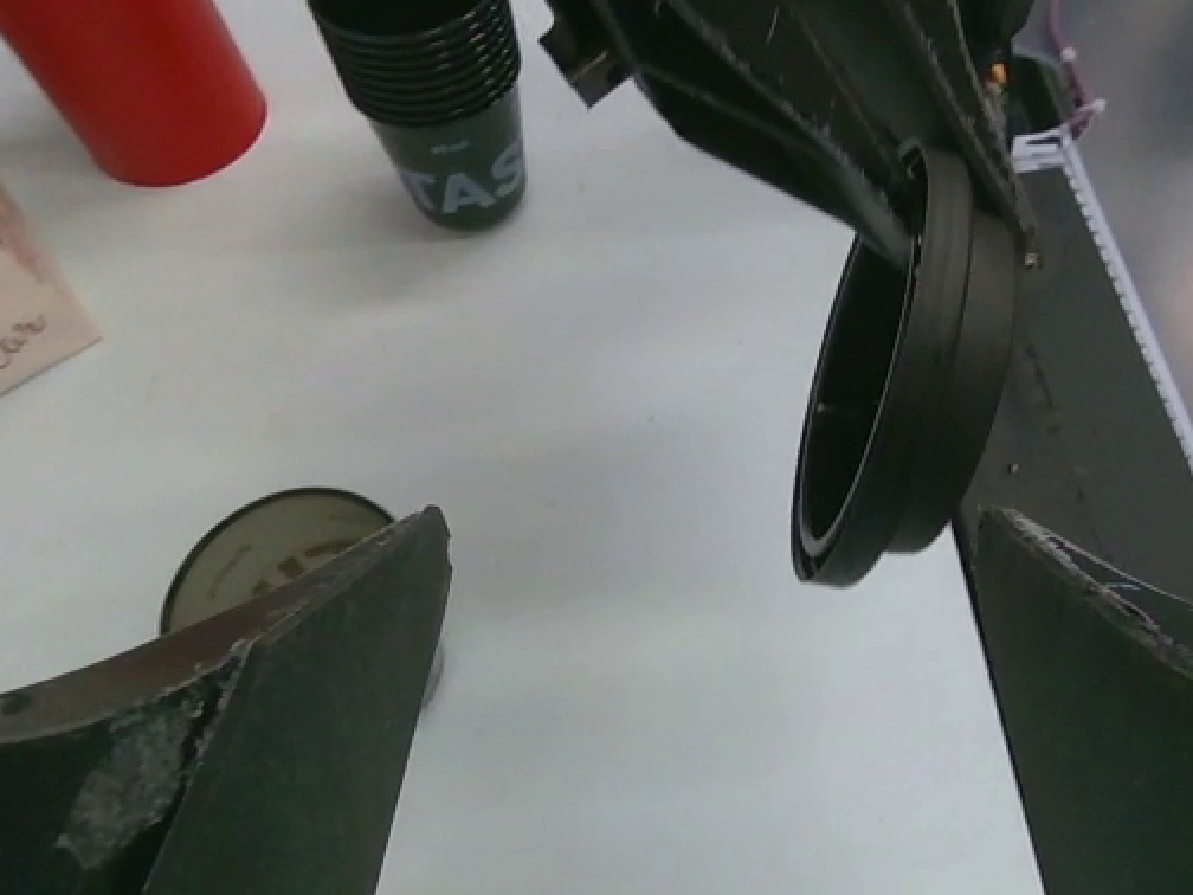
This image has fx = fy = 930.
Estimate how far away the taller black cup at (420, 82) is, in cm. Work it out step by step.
Actual size ≈ 8.1 cm
Opposite edges: (361, 108), (517, 40)
Size in pixels = √((517 - 361)² + (108 - 40)²) = 170 px
Depth = focal length × actual size / size in pixels = 930 × 8.1 / 170 = 44.3 cm
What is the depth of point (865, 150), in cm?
16.9
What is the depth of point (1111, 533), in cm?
43.1
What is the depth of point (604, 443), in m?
0.458
